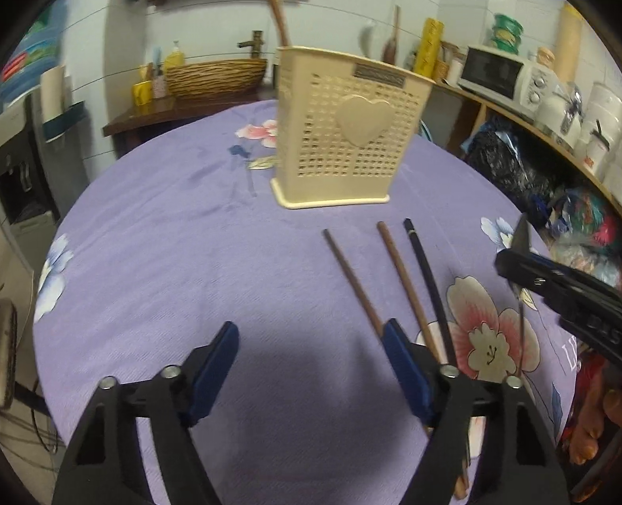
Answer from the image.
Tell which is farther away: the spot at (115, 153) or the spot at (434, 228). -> The spot at (115, 153).
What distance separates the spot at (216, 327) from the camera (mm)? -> 144 millimeters.
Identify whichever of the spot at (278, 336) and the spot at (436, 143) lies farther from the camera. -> The spot at (436, 143).
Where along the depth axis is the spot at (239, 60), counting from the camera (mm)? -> 564 millimeters.
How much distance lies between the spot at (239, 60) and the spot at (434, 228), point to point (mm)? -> 751 millimeters.
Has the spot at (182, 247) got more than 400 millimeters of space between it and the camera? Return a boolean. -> False
